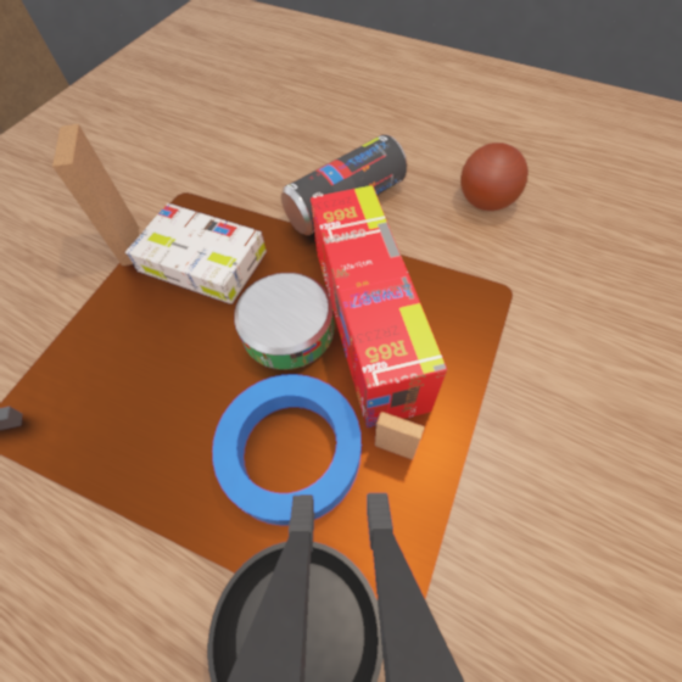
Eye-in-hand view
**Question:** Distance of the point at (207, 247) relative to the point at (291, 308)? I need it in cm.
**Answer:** 11.6

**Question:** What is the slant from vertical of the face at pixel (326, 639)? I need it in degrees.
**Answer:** 90

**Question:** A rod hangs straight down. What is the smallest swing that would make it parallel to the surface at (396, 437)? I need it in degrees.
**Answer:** 0

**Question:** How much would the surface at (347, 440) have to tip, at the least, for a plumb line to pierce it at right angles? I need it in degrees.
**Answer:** 0

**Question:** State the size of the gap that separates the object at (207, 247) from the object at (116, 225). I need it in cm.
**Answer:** 0.6

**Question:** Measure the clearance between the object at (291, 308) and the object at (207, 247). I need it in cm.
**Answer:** 2.3

